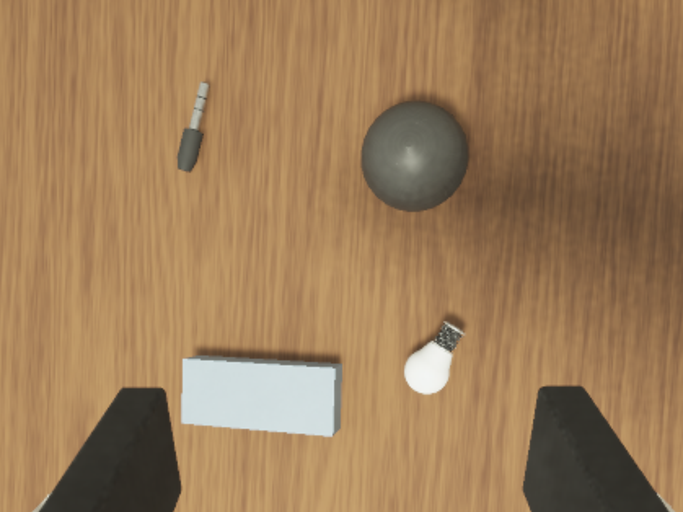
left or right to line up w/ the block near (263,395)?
From what I can see, left.
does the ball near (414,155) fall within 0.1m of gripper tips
no
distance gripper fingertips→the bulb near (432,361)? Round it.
approx 21cm
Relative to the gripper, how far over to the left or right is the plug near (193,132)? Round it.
Close to 10cm left.
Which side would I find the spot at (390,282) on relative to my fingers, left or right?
Going by the photo, right.
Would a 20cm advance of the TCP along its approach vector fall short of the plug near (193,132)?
yes
